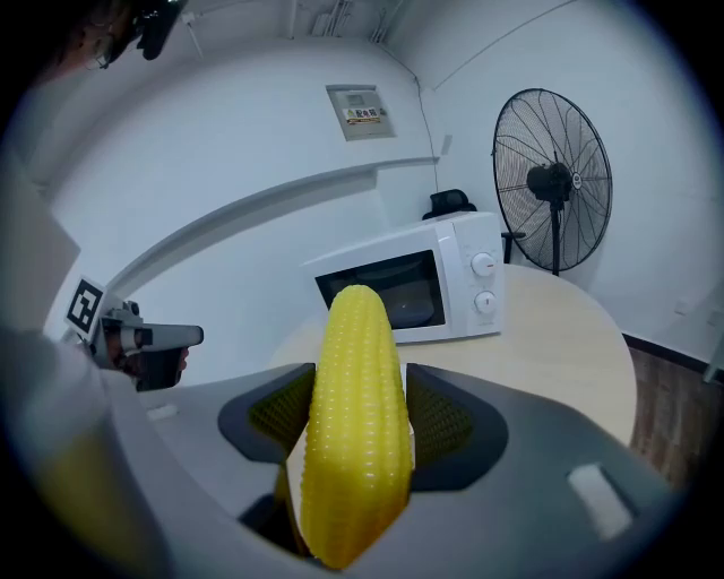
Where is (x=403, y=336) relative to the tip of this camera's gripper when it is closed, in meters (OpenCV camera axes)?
(0.100, 0.070, 0.279)

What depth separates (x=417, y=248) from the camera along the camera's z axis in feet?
0.98

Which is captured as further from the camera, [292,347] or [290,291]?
[290,291]

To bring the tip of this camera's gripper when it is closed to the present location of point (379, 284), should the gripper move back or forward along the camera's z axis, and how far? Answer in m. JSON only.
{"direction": "forward", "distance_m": 0.250}

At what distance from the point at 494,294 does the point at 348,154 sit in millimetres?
1247

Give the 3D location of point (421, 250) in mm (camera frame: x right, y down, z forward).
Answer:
(105, -61, 299)

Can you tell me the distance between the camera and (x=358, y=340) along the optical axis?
90 millimetres

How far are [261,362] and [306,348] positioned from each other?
103.0cm

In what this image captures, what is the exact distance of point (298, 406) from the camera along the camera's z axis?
6.7 cm

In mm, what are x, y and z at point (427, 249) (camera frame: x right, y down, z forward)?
(114, -63, 294)

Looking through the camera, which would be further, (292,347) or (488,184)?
(488,184)

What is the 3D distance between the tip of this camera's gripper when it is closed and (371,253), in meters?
0.25

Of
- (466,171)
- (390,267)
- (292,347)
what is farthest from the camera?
(466,171)

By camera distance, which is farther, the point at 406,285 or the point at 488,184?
the point at 488,184

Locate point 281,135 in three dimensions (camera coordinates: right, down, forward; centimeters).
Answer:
(-54.3, -98.4, 84.6)

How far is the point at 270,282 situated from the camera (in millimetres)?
1142

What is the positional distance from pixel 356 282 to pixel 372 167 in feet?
3.96

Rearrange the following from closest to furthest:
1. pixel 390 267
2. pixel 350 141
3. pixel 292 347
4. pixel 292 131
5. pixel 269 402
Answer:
pixel 269 402
pixel 390 267
pixel 292 347
pixel 292 131
pixel 350 141

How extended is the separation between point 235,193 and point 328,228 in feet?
2.19

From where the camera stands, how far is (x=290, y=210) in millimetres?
1103

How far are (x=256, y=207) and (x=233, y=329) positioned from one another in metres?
0.91

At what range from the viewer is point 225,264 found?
100.5 cm

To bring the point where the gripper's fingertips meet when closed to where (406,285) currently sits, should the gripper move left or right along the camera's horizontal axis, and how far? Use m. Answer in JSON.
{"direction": "right", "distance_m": 0.094}

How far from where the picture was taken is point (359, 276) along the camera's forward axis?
362 millimetres

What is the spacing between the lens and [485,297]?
0.28 m

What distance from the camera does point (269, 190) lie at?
0.93m

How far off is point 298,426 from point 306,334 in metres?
0.60
